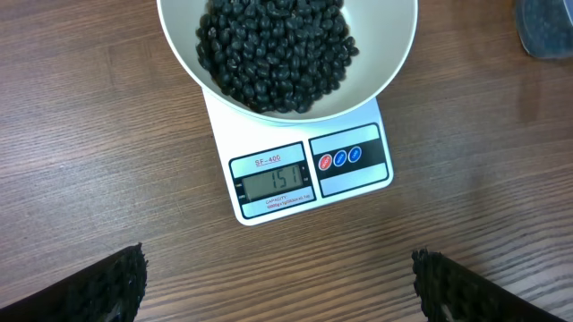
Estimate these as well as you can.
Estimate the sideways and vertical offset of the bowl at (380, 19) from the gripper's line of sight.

right: 73 mm, up: 73 mm

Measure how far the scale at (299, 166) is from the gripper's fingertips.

about 169 mm

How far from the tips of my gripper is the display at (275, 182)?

about 166 mm

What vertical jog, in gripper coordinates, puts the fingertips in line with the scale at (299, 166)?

down: 47 mm

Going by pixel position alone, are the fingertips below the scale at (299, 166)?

yes

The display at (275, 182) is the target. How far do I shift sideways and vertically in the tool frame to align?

left: 11 mm, down: 59 mm

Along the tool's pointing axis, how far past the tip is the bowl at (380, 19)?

about 180 mm

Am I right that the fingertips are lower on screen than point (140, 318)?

no

